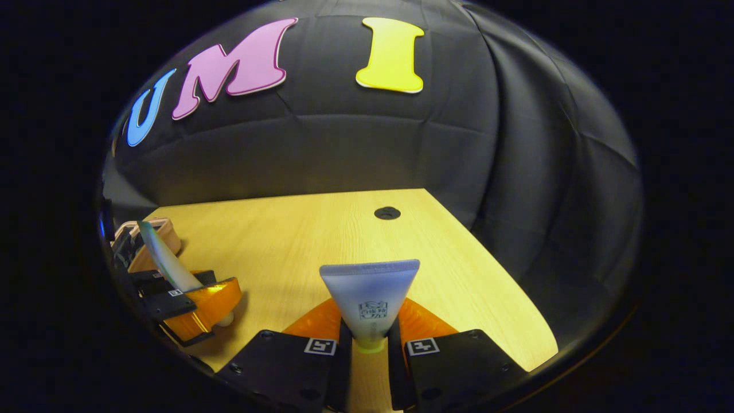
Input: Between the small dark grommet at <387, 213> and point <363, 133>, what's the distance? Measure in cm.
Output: 21.3
